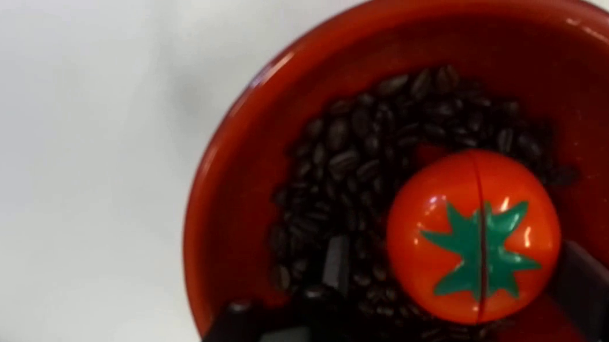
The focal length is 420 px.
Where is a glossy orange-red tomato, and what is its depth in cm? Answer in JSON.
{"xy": [473, 227], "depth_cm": 12.7}
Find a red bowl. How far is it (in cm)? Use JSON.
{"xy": [553, 54], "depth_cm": 12.3}
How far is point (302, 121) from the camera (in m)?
0.140
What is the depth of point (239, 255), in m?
0.141
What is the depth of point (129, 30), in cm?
15.1
